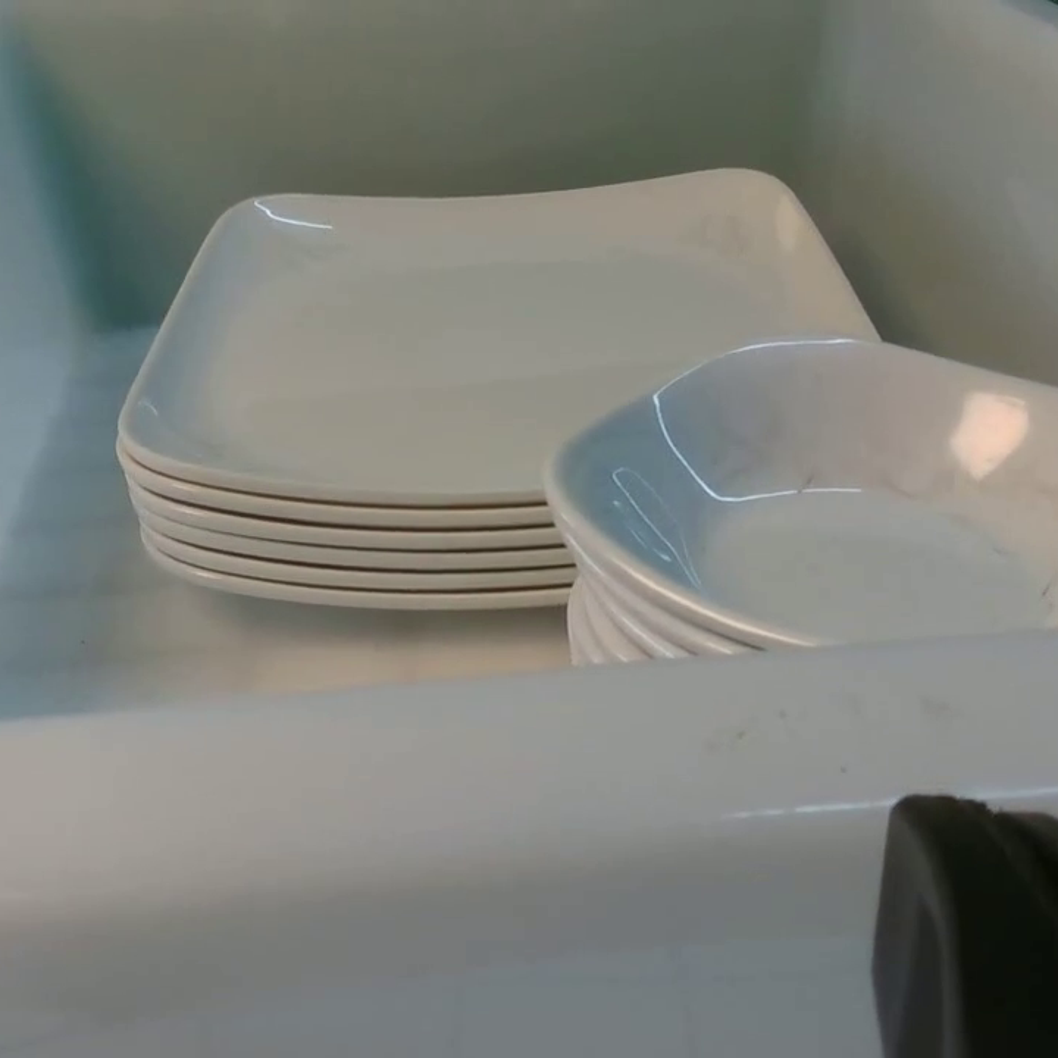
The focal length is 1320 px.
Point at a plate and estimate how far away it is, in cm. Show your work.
Pixel: (401, 335)
Edge pixels: (143, 364), (869, 322)
Apparent size = √((869 − 143)² + (364 − 322)²) = 727 px
Actual size ≈ 23.6 cm
Distance from the camera = focal length × actual size ÷ apparent size = 1320 × 23.6 ÷ 727 = 42.9 cm
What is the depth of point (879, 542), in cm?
28.8
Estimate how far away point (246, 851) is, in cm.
12.9
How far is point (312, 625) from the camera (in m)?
0.396
